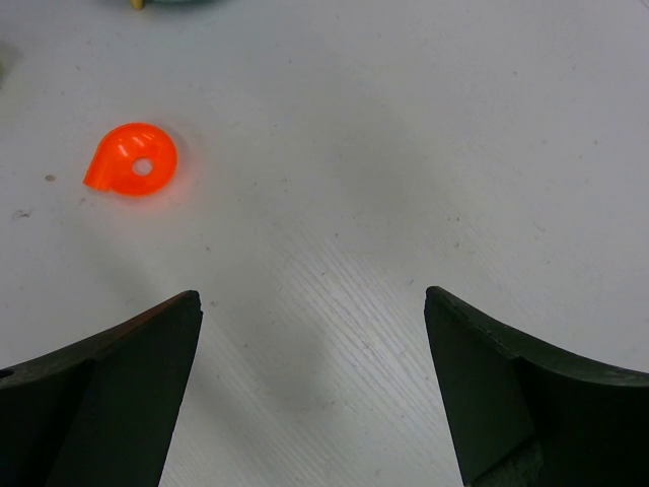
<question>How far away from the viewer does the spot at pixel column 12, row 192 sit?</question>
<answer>About 9.6 inches.</answer>
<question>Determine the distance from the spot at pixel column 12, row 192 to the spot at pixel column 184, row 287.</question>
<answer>About 4.7 inches.</answer>
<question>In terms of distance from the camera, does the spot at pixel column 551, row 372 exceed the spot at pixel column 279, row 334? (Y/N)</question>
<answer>N.</answer>
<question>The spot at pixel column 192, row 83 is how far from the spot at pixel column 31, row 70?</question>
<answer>About 4.0 inches.</answer>
